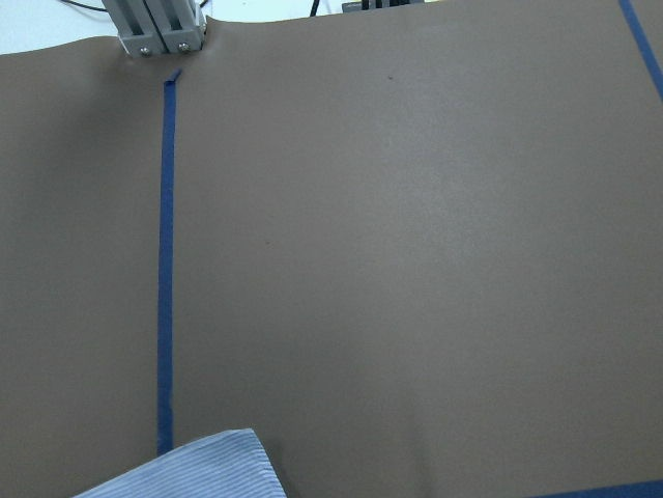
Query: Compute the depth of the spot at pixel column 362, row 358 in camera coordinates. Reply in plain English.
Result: In camera coordinates, the spot at pixel column 362, row 358 has a depth of 12.3 in.
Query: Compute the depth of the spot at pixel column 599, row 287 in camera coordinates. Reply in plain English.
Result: In camera coordinates, the spot at pixel column 599, row 287 has a depth of 12.8 in.
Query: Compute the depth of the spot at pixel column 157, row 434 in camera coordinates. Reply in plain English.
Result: In camera coordinates, the spot at pixel column 157, row 434 has a depth of 11.8 in.
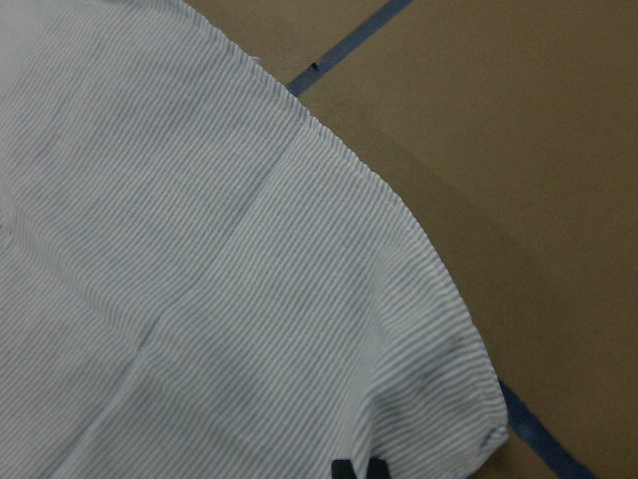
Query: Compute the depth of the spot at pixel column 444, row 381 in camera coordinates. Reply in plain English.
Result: In camera coordinates, the spot at pixel column 444, row 381 has a depth of 6.2 in.
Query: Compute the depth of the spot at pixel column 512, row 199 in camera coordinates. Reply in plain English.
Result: In camera coordinates, the spot at pixel column 512, row 199 has a depth of 7.8 in.
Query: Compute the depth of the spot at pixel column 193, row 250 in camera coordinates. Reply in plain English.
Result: In camera coordinates, the spot at pixel column 193, row 250 has a depth of 8.0 in.
